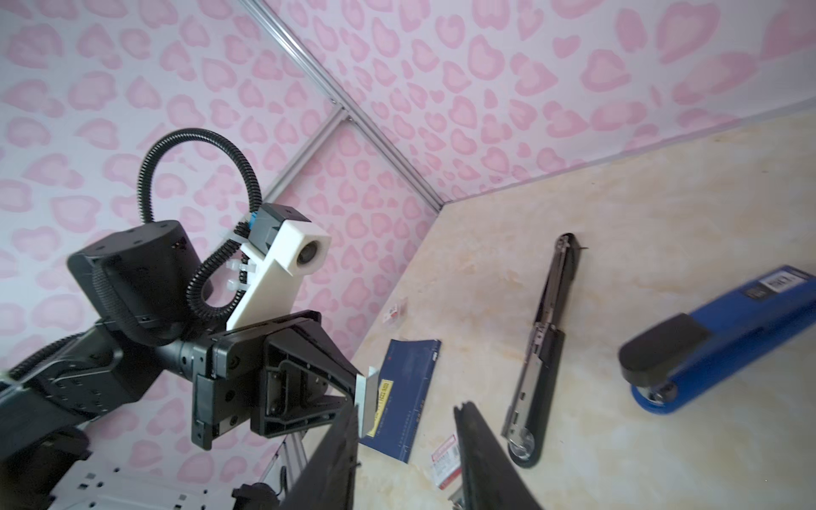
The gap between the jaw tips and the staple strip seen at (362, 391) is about 8.6cm.
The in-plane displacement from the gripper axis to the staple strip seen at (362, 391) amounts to 2.4cm to the left and 5.8cm down.
